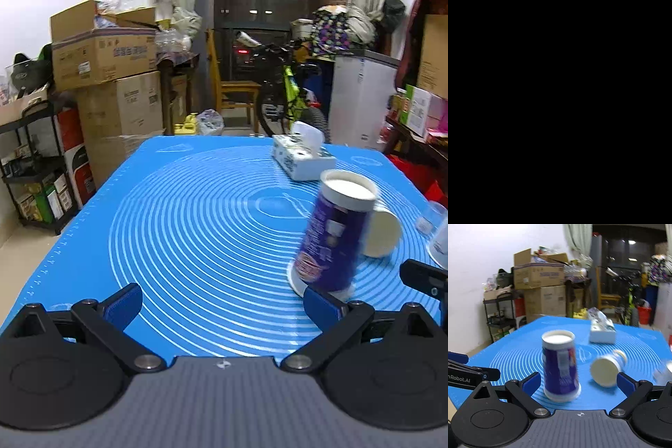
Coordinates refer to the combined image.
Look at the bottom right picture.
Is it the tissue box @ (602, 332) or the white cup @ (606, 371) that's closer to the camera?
The white cup
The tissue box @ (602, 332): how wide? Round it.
9 centimetres
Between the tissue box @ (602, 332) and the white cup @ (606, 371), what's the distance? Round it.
21 centimetres
